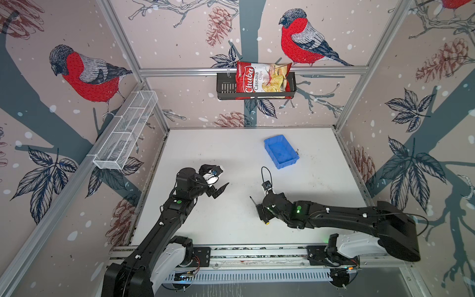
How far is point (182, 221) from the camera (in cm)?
57.6
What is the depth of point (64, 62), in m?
0.582
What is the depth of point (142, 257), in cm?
43.2
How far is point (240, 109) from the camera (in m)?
1.175
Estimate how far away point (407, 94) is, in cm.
73.0
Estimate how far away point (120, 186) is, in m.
0.825
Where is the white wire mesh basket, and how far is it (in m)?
(113, 154), 0.708 m
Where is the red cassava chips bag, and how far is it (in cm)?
(250, 77), 89.2 cm
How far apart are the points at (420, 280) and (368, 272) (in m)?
0.198
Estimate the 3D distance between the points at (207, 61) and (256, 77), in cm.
26.9
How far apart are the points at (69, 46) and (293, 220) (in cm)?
93.7
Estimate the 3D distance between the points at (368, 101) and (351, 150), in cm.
30.6
